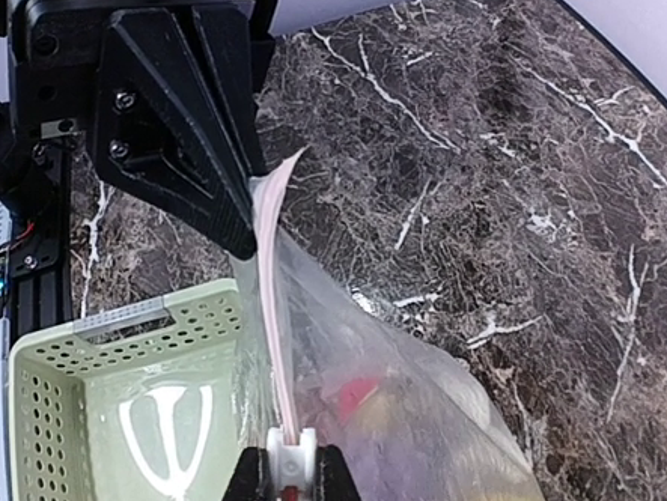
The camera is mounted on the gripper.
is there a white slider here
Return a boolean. true
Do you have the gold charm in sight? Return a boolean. false
